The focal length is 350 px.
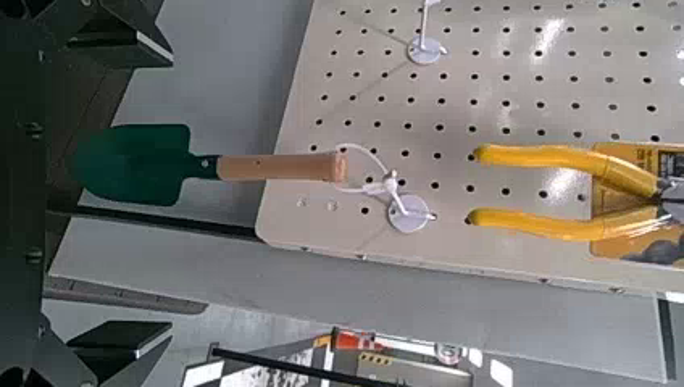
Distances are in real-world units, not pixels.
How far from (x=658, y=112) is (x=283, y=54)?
1.264ft

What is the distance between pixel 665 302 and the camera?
273mm

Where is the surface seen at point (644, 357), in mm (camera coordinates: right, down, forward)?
(227, 122, 262)

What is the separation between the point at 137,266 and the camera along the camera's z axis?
37.0cm

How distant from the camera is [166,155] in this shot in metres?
0.25

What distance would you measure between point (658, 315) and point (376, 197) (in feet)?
0.78

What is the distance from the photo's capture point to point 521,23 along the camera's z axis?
346mm

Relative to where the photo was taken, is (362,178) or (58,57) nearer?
(362,178)

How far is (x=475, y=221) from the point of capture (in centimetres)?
20.6

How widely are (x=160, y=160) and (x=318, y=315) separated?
0.612ft

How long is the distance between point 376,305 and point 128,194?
0.22 meters

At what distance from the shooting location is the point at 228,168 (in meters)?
0.24

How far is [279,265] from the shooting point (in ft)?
1.12

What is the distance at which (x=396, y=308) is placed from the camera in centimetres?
30.7

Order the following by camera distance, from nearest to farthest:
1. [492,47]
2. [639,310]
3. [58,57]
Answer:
[639,310] < [492,47] < [58,57]

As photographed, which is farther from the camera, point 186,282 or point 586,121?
point 186,282

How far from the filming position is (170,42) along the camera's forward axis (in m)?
0.48

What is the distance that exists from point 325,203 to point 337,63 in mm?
158

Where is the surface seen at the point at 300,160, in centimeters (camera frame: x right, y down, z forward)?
(-2.7, -2.2, 22.2)

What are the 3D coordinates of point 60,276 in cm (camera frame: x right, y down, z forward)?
(-31.9, 9.1, 39.0)

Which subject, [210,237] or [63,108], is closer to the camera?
[210,237]

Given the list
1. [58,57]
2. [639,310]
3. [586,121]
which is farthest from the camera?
[58,57]

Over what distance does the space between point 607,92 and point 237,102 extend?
1.246 ft
